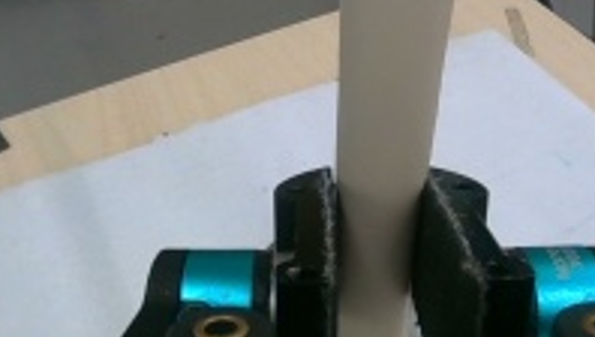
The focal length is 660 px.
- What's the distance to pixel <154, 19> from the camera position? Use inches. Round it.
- roughly 67 inches
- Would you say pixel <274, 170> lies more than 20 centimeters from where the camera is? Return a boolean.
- true
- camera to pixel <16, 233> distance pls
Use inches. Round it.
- roughly 15 inches
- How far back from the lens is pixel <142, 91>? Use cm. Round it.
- roughly 50 centimeters
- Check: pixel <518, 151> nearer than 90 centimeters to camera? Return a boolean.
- true
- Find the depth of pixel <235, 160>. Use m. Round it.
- roughly 0.42 meters
